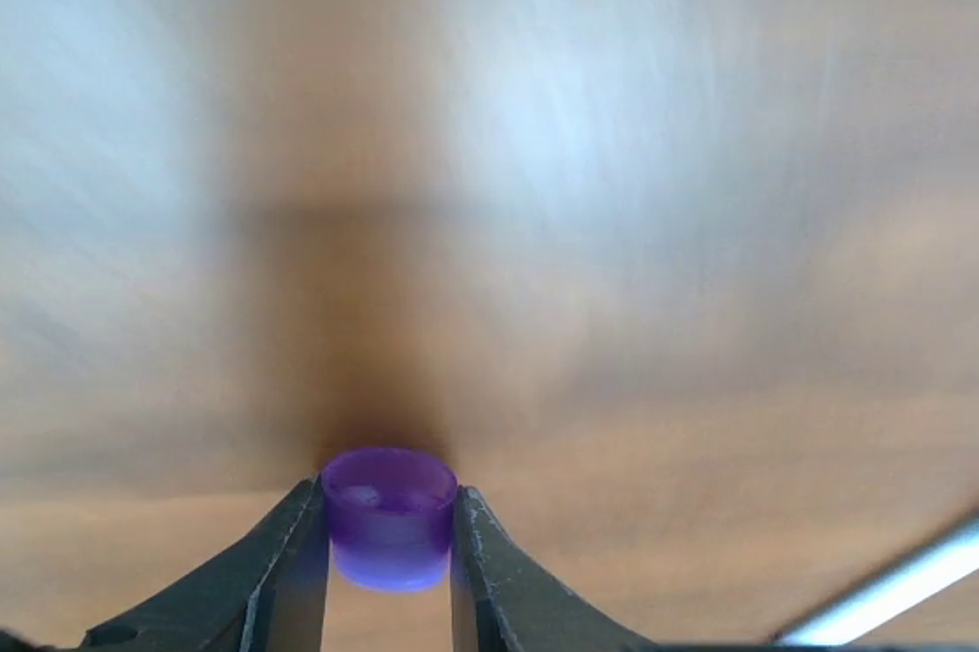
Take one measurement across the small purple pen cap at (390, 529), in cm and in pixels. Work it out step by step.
Real span ≈ 3.0 cm
Opposite edges: (390, 449), (390, 591)
Span in the image = 591 - 449 = 142 px
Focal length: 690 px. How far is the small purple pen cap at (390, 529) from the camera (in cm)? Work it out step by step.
Depth = focal length · real span / span in the image = 690 · 3.0 / 142 = 14.6 cm
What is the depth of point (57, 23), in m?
0.098
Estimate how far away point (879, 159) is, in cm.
12.6
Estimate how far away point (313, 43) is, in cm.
10.3
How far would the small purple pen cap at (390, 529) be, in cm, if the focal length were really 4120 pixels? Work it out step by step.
Depth = focal length · real span / span in the image = 4120 · 3.0 / 142 = 87.0 cm
